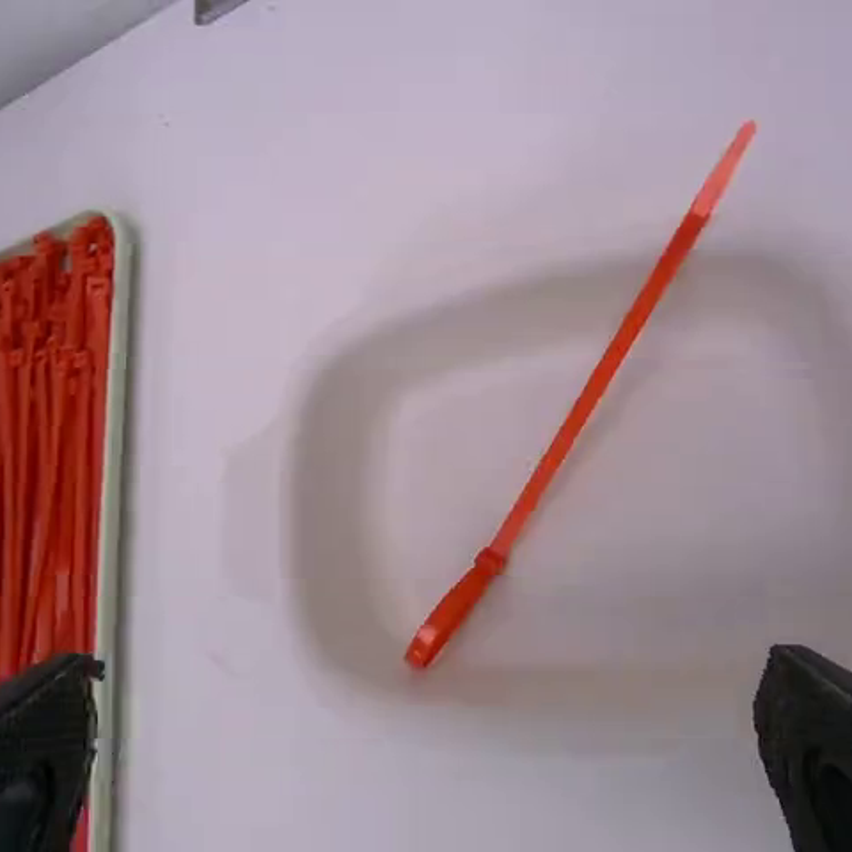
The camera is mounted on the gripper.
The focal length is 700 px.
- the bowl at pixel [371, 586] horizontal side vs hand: left
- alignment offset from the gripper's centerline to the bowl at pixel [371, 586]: left: 2.2 cm; down: 9.1 cm
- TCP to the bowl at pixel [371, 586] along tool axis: 13.7 cm
